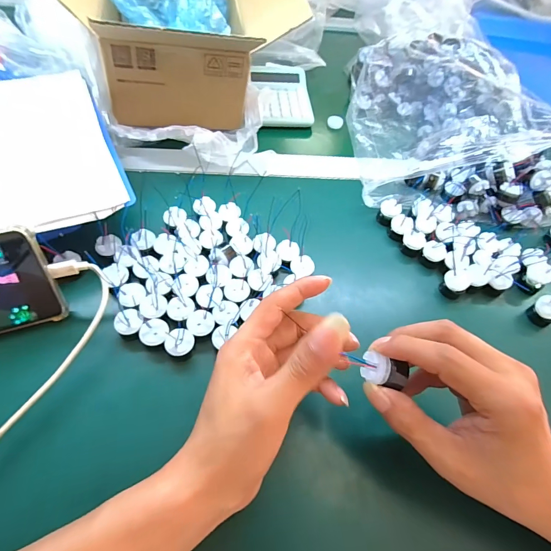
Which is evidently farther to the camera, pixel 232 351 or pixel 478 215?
pixel 478 215

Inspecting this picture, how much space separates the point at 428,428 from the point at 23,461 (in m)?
0.254

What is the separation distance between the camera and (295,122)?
46.9cm

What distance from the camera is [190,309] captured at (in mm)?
289

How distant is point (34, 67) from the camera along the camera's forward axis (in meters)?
0.383

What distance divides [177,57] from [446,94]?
0.360m

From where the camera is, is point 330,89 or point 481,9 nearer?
point 330,89

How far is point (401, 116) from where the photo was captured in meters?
0.494

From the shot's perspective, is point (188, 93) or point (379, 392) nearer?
point (379, 392)

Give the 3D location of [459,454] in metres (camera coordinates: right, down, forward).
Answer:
(0.099, 0.096, 0.186)

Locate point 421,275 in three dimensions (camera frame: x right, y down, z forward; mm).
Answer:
(143, 0, 339)

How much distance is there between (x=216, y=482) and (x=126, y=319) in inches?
6.06

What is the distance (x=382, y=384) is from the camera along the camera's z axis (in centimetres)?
20.5

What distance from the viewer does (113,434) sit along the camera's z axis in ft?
0.819

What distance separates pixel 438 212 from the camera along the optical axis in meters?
0.358

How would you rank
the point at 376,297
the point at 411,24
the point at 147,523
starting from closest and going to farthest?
the point at 147,523 < the point at 376,297 < the point at 411,24

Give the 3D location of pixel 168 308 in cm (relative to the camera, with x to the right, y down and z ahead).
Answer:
(-8.8, 2.7, 28.8)

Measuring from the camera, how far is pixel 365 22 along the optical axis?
596 millimetres

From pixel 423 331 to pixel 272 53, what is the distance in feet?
1.718

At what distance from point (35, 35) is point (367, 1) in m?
0.513

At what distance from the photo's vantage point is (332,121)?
48.7cm

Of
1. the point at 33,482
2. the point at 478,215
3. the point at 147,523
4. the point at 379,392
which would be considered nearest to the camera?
the point at 147,523

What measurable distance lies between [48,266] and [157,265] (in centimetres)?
8.1
